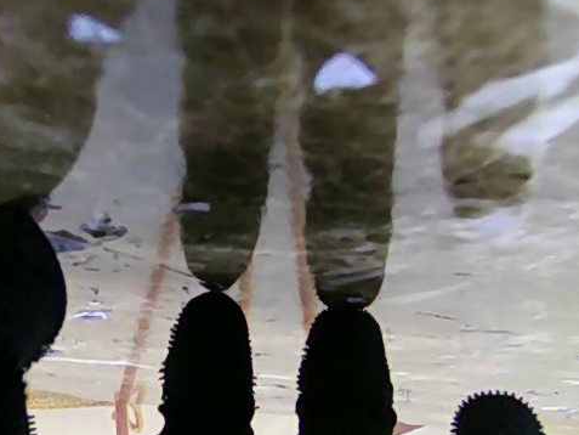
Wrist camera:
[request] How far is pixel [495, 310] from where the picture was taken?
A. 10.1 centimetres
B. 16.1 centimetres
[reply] B
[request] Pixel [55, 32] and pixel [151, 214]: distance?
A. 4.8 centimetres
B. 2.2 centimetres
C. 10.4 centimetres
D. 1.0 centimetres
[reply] A
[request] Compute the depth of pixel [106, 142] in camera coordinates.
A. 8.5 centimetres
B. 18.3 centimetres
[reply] A
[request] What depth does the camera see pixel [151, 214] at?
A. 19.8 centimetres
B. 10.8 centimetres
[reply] B
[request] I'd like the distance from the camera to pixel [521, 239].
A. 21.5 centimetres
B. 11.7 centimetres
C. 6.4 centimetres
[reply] B
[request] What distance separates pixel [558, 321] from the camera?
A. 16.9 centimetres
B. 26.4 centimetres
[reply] A
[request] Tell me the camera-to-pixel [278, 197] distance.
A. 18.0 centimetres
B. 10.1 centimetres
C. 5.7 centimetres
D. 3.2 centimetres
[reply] B
